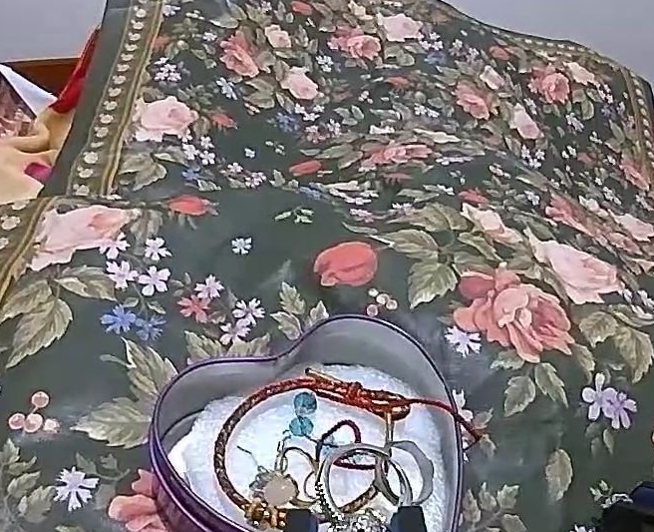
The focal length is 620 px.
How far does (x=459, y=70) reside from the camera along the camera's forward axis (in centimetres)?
68.8

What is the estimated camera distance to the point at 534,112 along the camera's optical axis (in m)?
0.70

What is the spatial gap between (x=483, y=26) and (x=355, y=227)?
599 mm

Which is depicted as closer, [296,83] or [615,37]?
[296,83]

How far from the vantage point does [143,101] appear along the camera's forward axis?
1.649ft

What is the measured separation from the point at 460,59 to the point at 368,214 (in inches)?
18.05

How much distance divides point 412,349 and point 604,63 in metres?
0.78

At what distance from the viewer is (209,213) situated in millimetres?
298

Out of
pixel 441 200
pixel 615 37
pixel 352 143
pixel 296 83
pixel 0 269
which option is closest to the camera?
pixel 0 269

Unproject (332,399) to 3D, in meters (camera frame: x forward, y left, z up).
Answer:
(0.203, -0.002, -0.045)

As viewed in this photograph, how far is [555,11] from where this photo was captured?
1433mm

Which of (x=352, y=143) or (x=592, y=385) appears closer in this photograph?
(x=592, y=385)

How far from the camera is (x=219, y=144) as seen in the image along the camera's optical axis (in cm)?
50.3

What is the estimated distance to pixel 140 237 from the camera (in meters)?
0.28

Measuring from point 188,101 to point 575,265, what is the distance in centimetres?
34.7

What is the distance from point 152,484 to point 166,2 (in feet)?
1.78

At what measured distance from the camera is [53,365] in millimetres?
215

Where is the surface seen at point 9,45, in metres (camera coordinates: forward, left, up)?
(1.344, 0.799, 0.590)

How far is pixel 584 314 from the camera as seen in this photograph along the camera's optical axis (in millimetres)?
280

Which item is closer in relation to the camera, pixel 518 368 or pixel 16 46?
pixel 518 368

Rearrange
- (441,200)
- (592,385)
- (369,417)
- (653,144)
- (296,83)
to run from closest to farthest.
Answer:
(369,417)
(592,385)
(441,200)
(296,83)
(653,144)

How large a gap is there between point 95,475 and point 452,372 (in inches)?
5.53

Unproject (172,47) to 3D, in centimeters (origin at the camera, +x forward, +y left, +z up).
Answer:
(55.1, 14.7, 21.3)
